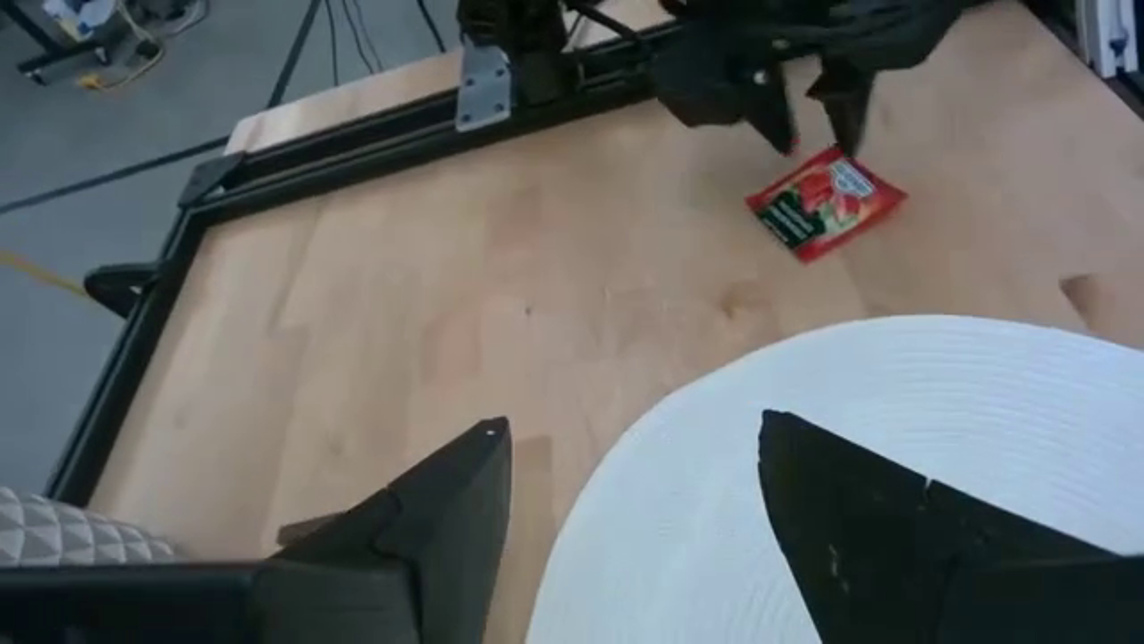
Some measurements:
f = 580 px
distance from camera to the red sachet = 360 millimeters.
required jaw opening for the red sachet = 74 millimeters.
